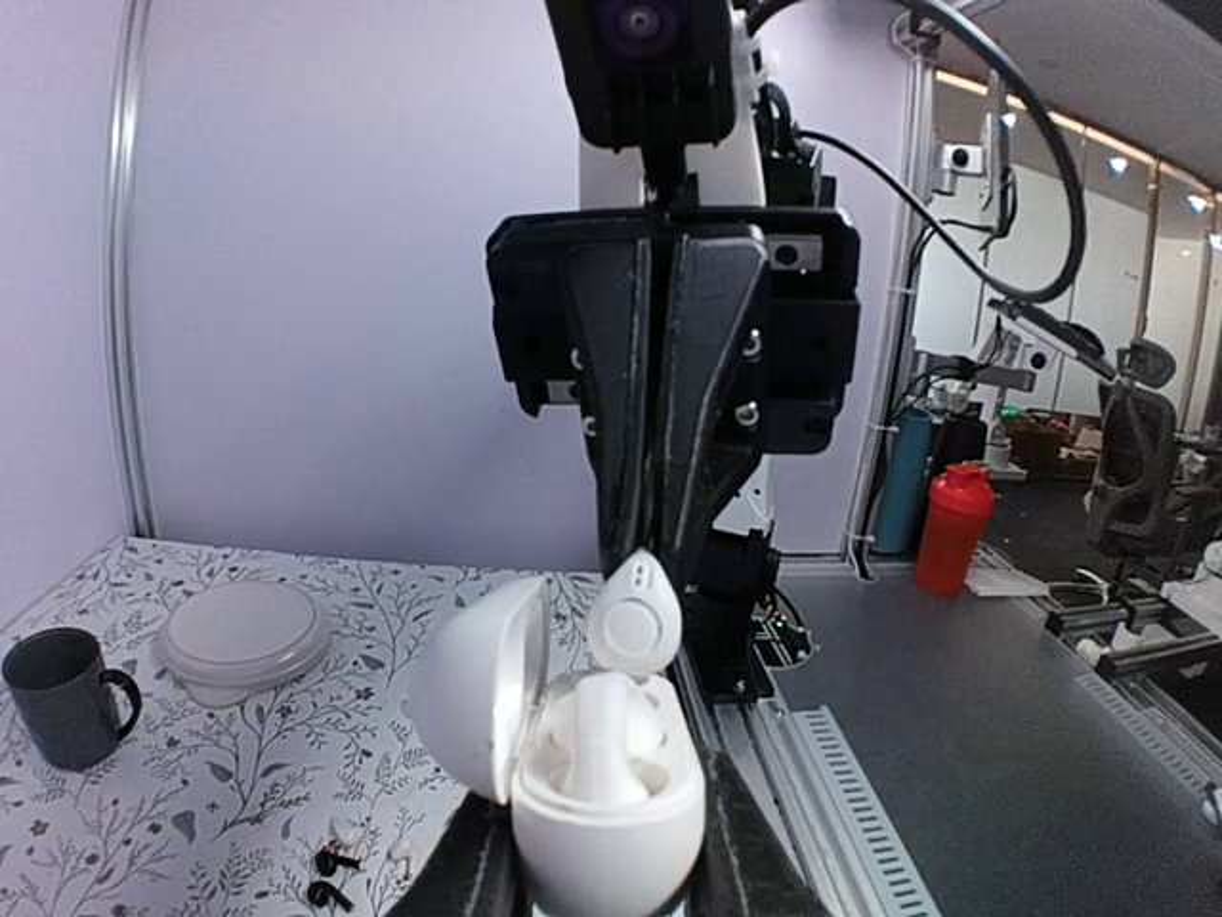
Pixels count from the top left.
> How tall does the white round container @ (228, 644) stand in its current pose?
2.9 cm.
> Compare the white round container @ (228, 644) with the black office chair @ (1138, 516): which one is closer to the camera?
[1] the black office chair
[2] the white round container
[2]
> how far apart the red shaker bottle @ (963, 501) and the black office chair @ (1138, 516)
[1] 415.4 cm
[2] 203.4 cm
[2]
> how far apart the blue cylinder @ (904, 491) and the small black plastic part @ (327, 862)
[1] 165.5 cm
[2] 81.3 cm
[2]
